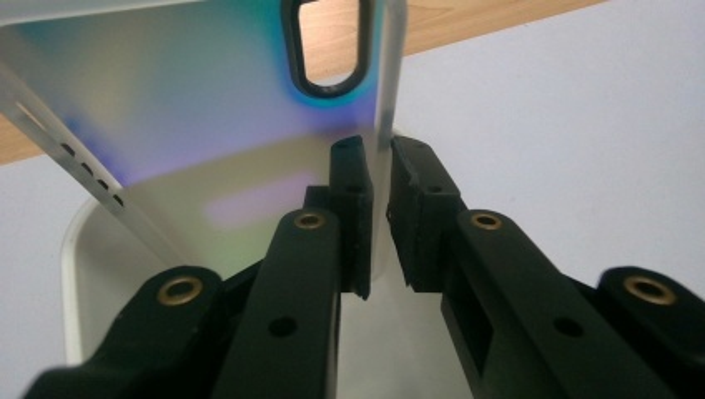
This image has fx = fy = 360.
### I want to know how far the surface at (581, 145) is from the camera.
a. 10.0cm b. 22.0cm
b

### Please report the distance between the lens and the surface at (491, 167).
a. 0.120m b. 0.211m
b

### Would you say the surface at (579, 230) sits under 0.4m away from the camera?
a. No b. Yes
b

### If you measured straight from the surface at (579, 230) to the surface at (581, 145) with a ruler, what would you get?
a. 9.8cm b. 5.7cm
b

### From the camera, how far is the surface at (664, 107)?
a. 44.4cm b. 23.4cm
b

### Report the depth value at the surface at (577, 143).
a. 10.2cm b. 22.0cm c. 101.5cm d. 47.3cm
b

